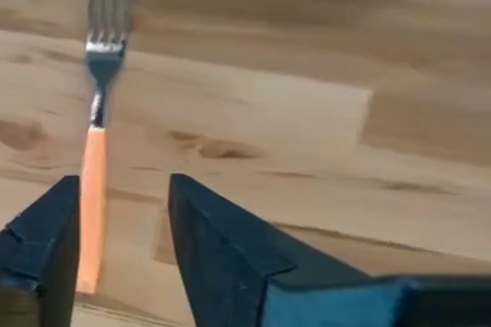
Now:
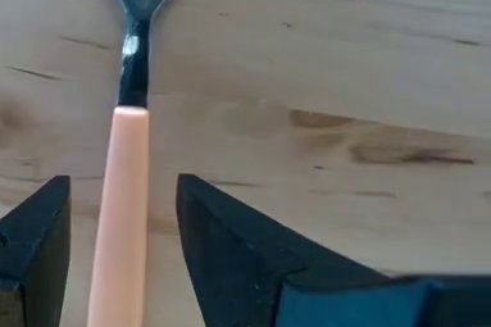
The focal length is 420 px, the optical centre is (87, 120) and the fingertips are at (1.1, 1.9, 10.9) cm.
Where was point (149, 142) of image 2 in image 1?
[106, 146]
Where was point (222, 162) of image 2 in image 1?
[140, 157]
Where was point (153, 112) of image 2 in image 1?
[107, 131]
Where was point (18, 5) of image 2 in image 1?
[42, 79]
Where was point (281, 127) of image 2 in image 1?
[167, 139]
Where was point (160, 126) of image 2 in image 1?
[111, 138]
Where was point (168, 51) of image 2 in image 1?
[114, 102]
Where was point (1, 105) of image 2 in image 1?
[30, 127]
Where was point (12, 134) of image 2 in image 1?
[34, 142]
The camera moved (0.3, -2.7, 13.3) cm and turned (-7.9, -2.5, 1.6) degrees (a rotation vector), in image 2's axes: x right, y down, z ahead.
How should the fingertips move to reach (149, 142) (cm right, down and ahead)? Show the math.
Match in image 1: (106, 146)
Lens distortion: small
Corrected for the turn = (106, 146) rotated by (7.9, 2.5, -1.6) degrees = (124, 87)
Shift in y = 87 - 142 = -55 px
Pixels from centre = 87 - 120 = -33 px
Depth = (focal length * move down - pixels from centre * move ahead) / shift = (420 * (-2.7) - (-33) * 13.3) / (-55) = (-1134 - (-438.9)) / (-55) = -695.1 / (-55) = 12.6 cm
Right of the camera = (x - centre x) * depth / focal length = (149 - 87) * 12.6 / 420 = 1.9 cm
Down from the camera = (y - centre y) * depth / focal length = (142 - 120) * 12.6 / 420 = 0.7 cm
From the fingertips = (right, down, depth) - fingertips = (1.9, 0.7, 12.6) - (1.1, 1.9, 10.9) = (0.8, -1.2, 1.7) cm
Between the fingers? no
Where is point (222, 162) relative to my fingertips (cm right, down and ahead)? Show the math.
Match in image 1: (140, 157)
Lens distortion: small
Corrected for the turn = (140, 157) rotated by (7.9, 2.5, -1.6) degrees = (159, 97)
Shift in y = 97 - 162 = -65 px
Pixels from centre = 97 - 120 = -23 px
Depth = (focal length * move down - pixels from centre * move ahead) / shift = (420 * (-2.7) - (-23) * 13.3) / (-65) = (-1134 - (-305.9)) / (-65) = -828.1 / (-65) = 12.7 cm
Right of the camera = (x - centre x) * depth / focal length = (222 - 87) * 12.7 / 420 = 4.1 cm
Down from the camera = (y - centre y) * depth / focal length = (162 - 120) * 12.7 / 420 = 1.3 cm
From the fingertips = (right, down, depth) - fingertips = (4.1, 1.3, 12.7) - (1.1, 1.9, 10.9) = (3.0, -0.6, 1.8) cm
Between the fingers? no
